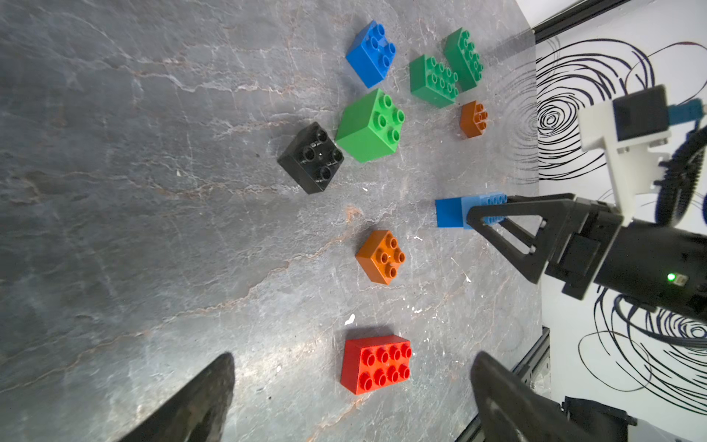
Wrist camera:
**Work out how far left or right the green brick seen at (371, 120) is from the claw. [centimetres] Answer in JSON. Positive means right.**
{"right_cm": 1.4}

